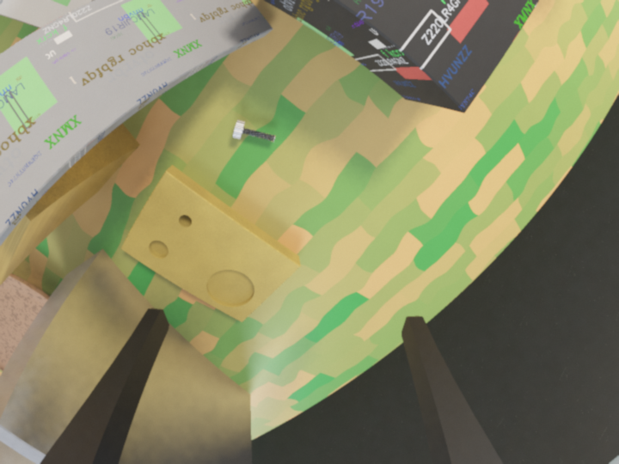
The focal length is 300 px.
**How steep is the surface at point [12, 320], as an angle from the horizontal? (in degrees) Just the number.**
0

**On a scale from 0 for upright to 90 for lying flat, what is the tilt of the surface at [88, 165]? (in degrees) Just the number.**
0

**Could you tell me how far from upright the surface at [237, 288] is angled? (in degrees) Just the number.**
90

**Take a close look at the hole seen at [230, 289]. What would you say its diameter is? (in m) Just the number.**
0.03

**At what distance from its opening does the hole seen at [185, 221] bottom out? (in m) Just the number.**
0.01

